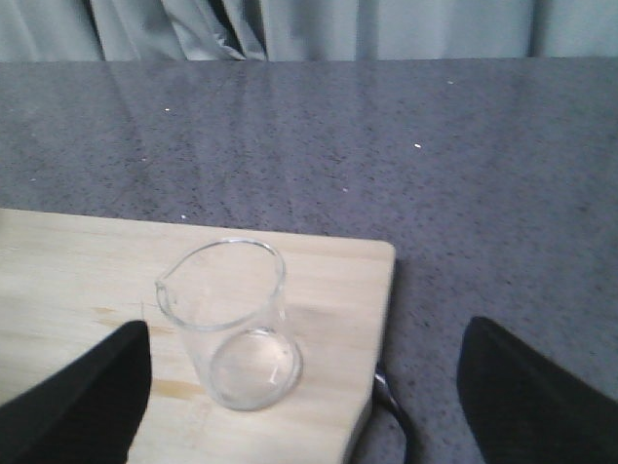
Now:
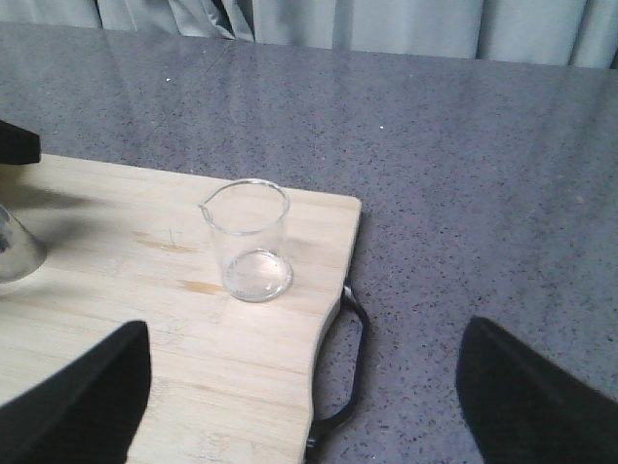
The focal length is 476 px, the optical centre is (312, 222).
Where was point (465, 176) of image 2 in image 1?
[533, 203]
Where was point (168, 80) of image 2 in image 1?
[167, 110]
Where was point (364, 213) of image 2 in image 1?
[399, 262]
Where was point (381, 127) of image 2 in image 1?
[417, 146]
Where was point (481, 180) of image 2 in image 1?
[555, 207]
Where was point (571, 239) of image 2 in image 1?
out of view
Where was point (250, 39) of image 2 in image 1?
[261, 58]
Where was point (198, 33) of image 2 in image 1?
[205, 57]
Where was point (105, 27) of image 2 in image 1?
[106, 59]
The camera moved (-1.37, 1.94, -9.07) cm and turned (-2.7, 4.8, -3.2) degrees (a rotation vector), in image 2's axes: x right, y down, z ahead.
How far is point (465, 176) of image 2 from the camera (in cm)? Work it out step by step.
In image 1: (533, 203)
Lens distortion: small
Without the rotation = (533, 203) rotated by (2.7, -4.8, 3.2) degrees = (488, 192)
Parallax in x = 488 - 465 = 23 px
Pixels from centre = 488 - 312 = 176 px
Depth = (focal length * move right - pixels from centre * move ahead) / parallax = (476 * (-1.37) - 176 * (-9.07)) / 23 = (-652.12 - (-1596.32)) / 23 = 944.2 / 23 = 41.1 cm
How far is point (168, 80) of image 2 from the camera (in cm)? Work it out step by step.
In image 1: (167, 110)
Lens distortion: small
Without the rotation = (167, 110) rotated by (2.7, -4.8, 3.2) degrees = (127, 73)
Parallax in x = 127 - 168 = -41 px
Pixels from centre = 127 - 312 = -185 px
Depth = (focal length * move right - pixels from centre * move ahead) / parallax = (476 * (-1.37) - (-185) * (-9.07)) / (-41) = (-652.12 - 1677.95) / (-41) = -2330.07 / (-41) = 56.8 cm
